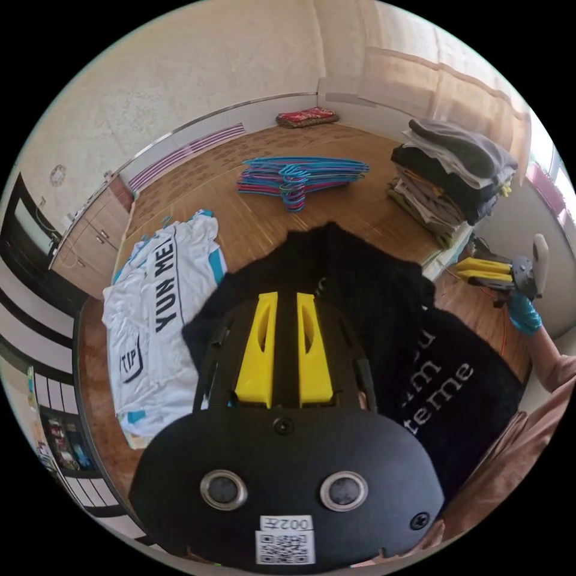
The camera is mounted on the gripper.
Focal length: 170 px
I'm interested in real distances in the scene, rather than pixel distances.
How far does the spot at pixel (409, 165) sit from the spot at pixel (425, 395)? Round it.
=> 25 inches
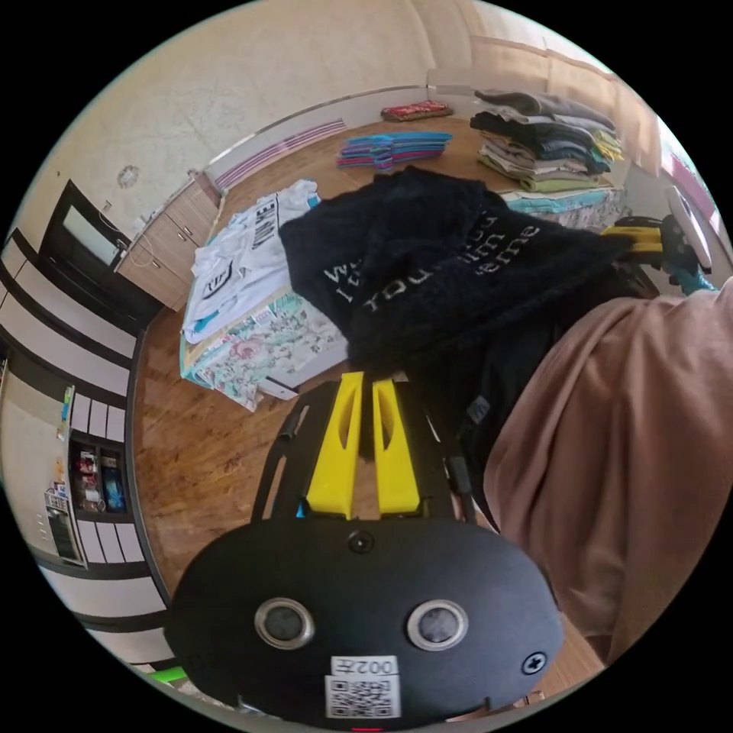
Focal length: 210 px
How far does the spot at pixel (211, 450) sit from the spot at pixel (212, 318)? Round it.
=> 39 inches
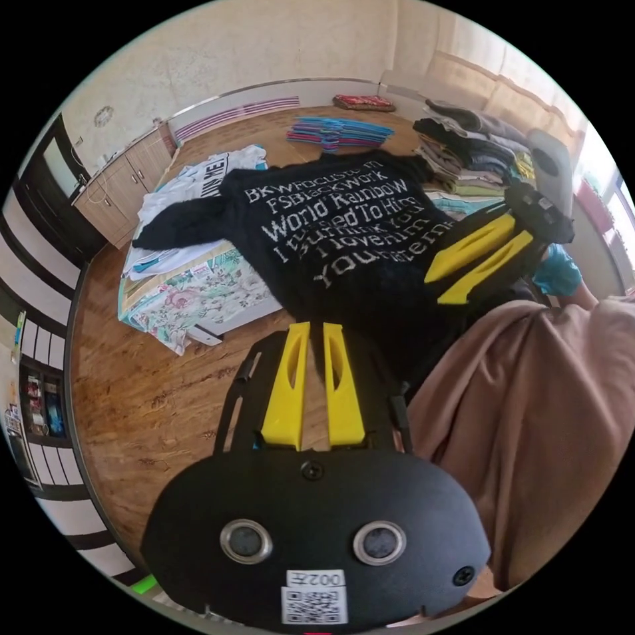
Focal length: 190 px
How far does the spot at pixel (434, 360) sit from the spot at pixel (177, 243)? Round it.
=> 25 inches
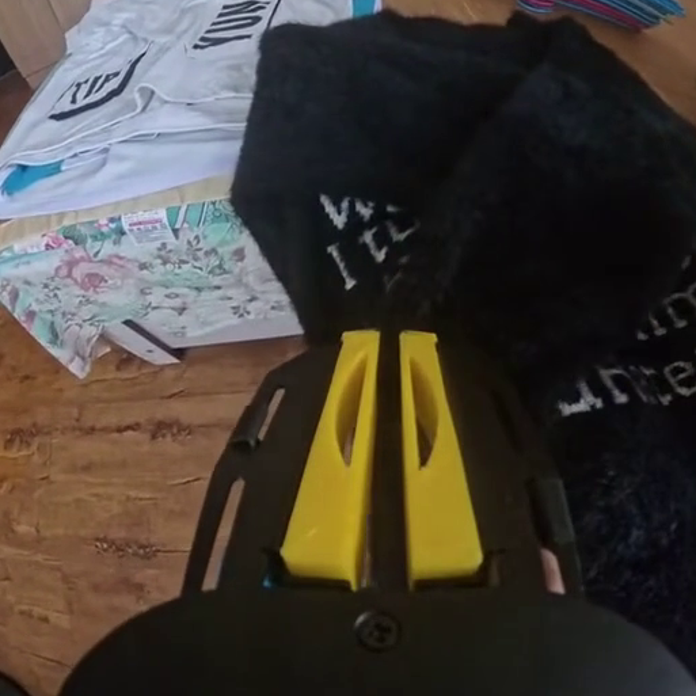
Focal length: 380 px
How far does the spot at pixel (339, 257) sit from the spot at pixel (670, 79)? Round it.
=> 29 inches
